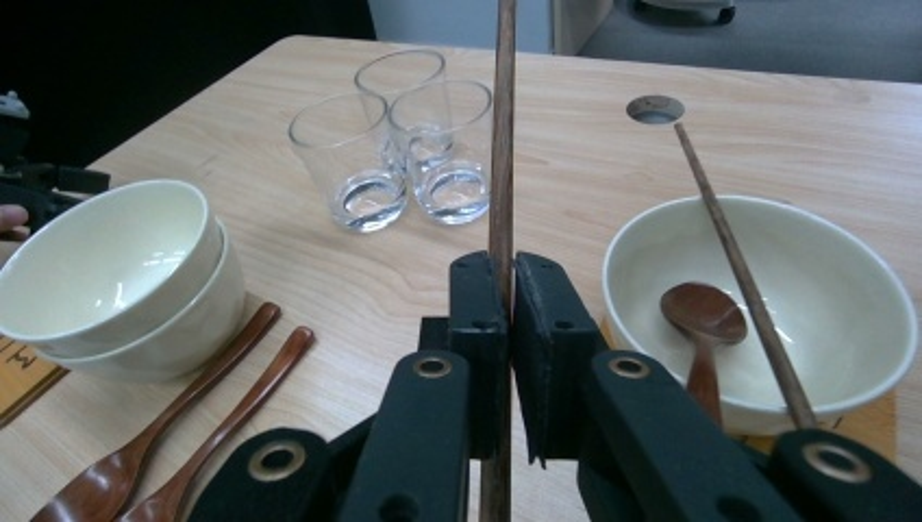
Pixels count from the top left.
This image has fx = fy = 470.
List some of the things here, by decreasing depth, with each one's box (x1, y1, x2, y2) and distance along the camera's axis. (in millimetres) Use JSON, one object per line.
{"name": "clear drinking glass", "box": [354, 50, 446, 172], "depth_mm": 392}
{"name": "clear drinking glass", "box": [289, 91, 407, 233], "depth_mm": 382}
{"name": "clear drinking glass", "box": [389, 80, 491, 224], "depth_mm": 374}
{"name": "white bowl", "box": [0, 181, 222, 357], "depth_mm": 312}
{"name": "white bowl", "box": [37, 222, 246, 383], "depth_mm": 270}
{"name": "brown wooden spoon", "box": [33, 302, 281, 522], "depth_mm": 252}
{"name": "brown wooden spoon", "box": [661, 283, 748, 426], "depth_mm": 248}
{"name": "wooden coaster", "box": [600, 318, 896, 461], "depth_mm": 222}
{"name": "white bowl", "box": [602, 196, 918, 435], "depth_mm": 215}

